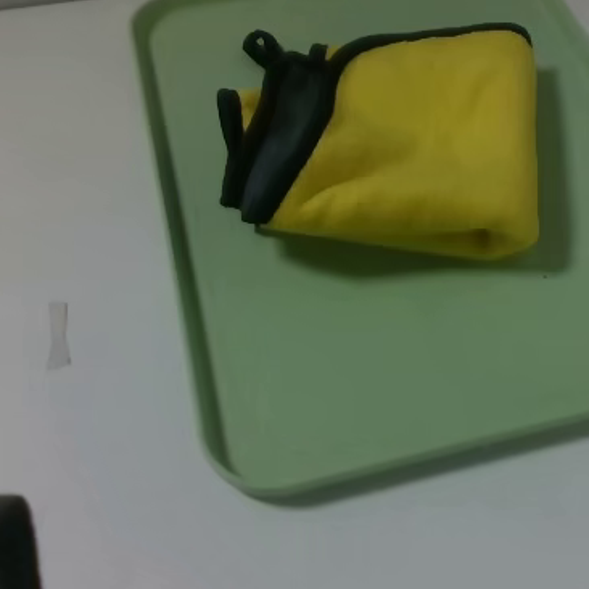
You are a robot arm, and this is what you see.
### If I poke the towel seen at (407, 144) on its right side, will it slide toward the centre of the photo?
yes

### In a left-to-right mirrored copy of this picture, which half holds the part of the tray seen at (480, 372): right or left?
left

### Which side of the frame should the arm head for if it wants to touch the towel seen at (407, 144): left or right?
right

